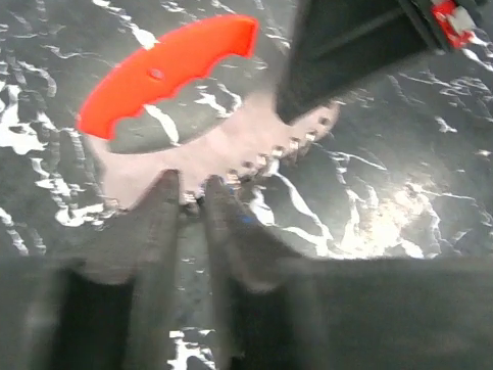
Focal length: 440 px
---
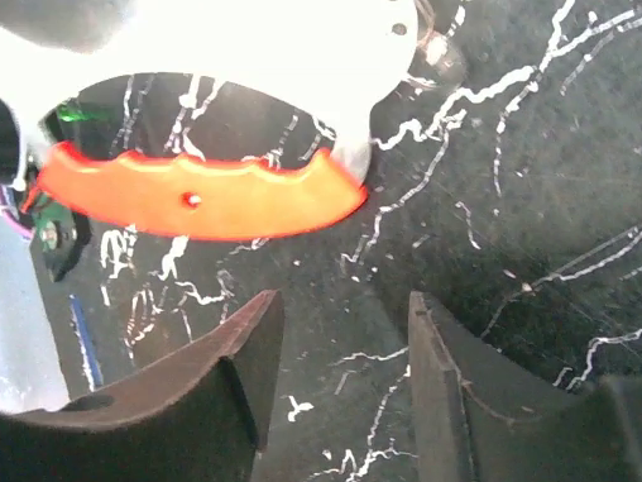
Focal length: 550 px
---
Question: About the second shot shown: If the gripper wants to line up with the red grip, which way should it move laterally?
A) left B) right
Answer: A) left

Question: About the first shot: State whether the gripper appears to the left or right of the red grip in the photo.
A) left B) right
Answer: B) right

